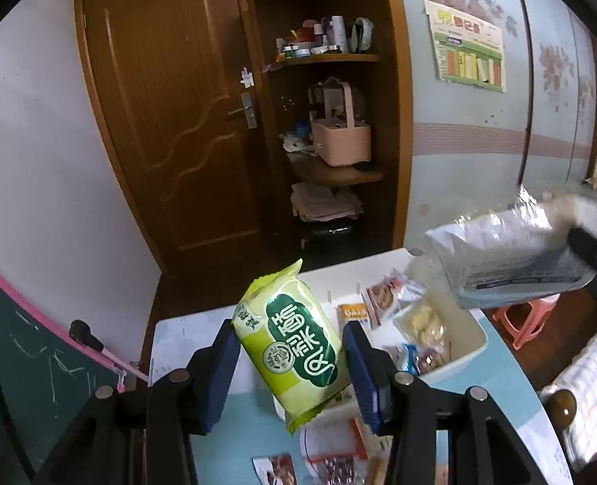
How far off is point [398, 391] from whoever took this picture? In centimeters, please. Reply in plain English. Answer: The distance between the lens and point [398, 391] is 6.5 cm.
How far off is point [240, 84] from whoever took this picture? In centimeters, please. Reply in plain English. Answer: The distance between the lens and point [240, 84] is 108.3 cm.
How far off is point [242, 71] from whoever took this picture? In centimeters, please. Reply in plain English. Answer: The distance between the lens and point [242, 71] is 104.6 cm.
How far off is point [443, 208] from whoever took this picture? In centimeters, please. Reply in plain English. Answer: The distance between the lens and point [443, 208] is 94.2 cm.
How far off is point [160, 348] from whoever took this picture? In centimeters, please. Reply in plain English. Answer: The distance between the lens and point [160, 348] is 44.2 cm.
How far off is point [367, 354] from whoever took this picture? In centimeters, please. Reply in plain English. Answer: The distance between the lens and point [367, 354] is 8.5 cm.
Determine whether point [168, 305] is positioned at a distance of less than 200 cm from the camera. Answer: yes
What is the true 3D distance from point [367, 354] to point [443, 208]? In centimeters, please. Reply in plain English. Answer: The vector from point [367, 354] to point [443, 208] has a length of 104.3 cm.
